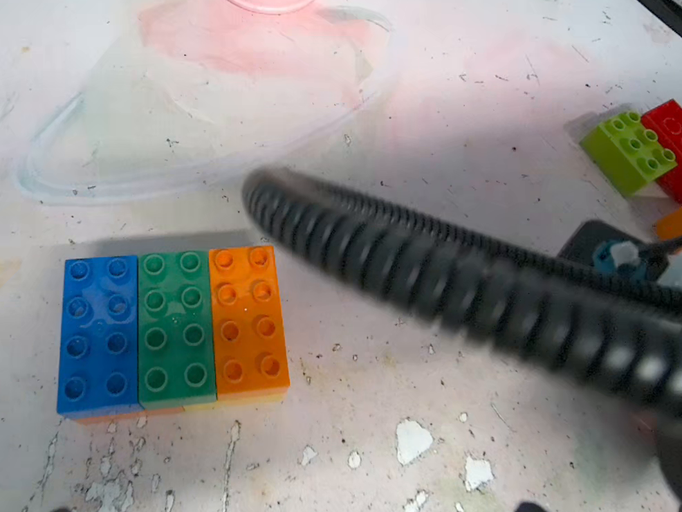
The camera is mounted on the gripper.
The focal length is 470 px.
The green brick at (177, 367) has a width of 3.0 cm.
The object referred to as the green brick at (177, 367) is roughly 6.5 cm long.
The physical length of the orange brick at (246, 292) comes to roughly 6.4 cm.
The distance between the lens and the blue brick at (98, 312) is 20.5 cm.
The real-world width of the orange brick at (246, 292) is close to 3.0 cm.
